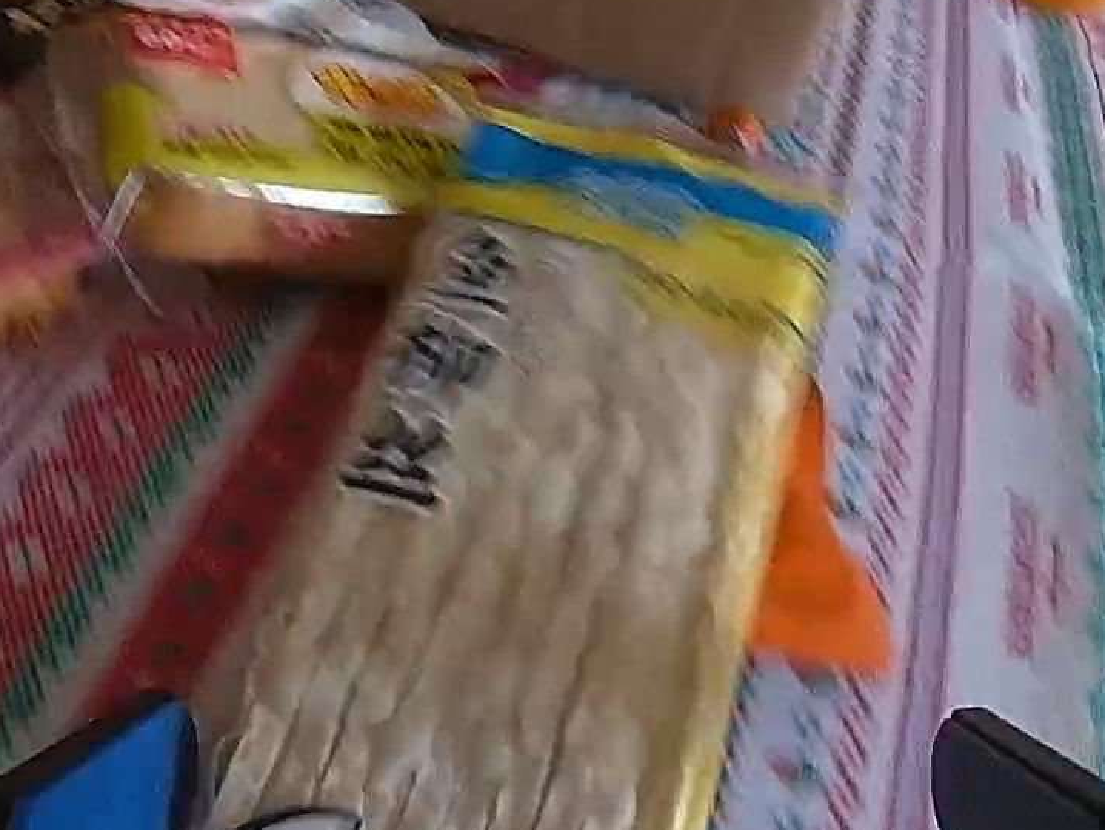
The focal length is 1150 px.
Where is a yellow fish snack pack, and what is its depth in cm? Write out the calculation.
Position in the image: (473, 704)
Opposite edges: (293, 537), (744, 644)
Size in the image = √((744 - 293)² + (644 - 537)²) = 464 px
Real size ≈ 6.3 cm
Depth = focal length × real size / size in the image = 1150 × 6.3 / 464 = 15.6 cm
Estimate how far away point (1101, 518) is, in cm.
22.6
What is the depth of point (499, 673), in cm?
14.6
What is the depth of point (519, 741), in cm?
14.2
